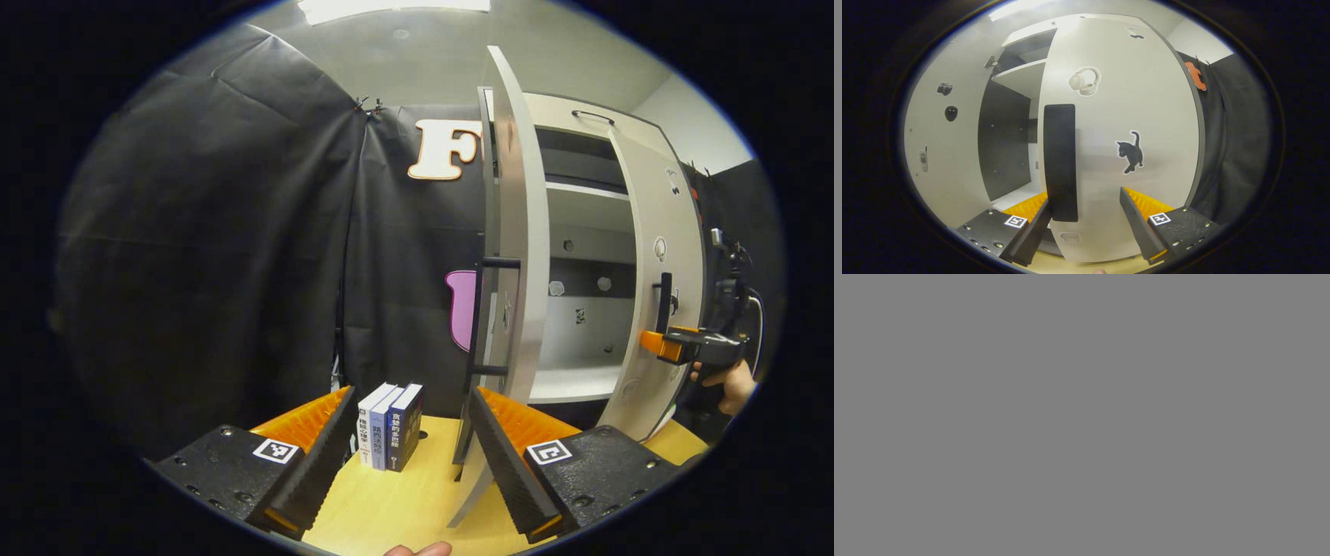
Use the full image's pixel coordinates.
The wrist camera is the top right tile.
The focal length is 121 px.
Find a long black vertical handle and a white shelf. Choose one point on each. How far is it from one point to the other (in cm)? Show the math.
Long black vertical handle: at (1060, 160), depth ≈ 11.3 cm
White shelf: at (1021, 78), depth ≈ 28.9 cm
Difference in the image plane ≈ 29.3 cm
Depth difference = 28.9 - 11.3 = 17.6 cm
Straight-line distance = √(difference in the image plane² + depth difference²) = √(29.3² + 17.6²) = 34.2 cm
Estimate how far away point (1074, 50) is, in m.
0.154
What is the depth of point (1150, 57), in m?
0.146
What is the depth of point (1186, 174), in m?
0.139
